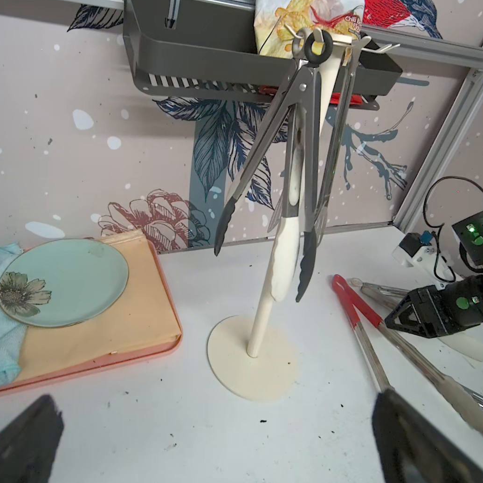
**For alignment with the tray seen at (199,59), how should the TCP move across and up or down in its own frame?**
left 1.3 cm and up 8.8 cm

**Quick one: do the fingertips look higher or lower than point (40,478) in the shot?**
higher

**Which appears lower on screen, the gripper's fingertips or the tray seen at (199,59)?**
the gripper's fingertips

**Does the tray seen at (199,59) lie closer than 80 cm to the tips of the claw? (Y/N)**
Y

